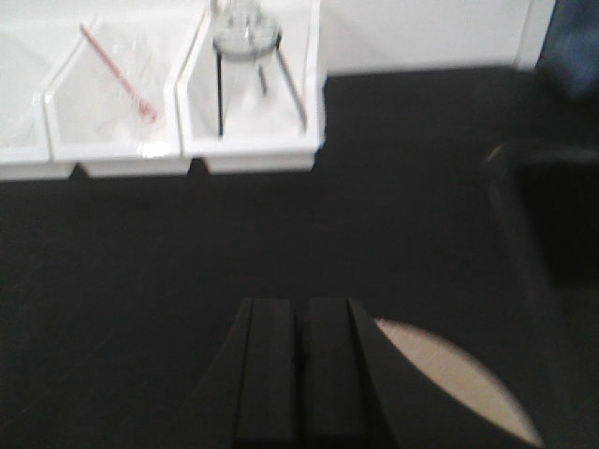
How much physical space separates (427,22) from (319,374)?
63.1 cm

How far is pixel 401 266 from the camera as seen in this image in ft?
1.455

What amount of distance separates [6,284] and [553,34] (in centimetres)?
72.2

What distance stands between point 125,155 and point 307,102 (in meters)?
0.219

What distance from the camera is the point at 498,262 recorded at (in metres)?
0.433

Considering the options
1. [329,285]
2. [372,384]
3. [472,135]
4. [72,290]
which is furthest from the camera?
[472,135]

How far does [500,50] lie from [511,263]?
1.150 feet

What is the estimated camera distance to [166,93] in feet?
1.630

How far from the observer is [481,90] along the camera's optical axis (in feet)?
1.932

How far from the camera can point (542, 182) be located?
482 millimetres

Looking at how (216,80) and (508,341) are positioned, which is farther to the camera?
(216,80)

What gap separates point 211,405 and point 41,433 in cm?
41.1

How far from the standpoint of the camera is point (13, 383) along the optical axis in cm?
42.7

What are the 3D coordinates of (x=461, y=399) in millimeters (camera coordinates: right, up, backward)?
(113, -130, -325)

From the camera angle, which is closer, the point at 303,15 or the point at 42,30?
the point at 303,15

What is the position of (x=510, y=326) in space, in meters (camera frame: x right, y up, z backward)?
(0.178, -0.096, -0.394)

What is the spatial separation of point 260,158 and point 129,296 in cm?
21.1

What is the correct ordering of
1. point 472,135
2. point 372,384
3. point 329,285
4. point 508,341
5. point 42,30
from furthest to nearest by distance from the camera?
point 42,30, point 472,135, point 329,285, point 508,341, point 372,384

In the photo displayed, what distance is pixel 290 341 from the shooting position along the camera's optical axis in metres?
0.095

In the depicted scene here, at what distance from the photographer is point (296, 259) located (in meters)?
0.465

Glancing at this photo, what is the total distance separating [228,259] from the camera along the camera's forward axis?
0.476m

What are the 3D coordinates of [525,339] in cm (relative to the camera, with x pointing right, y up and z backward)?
(18.6, -10.4, -38.5)

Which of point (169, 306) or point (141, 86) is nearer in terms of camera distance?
point (169, 306)
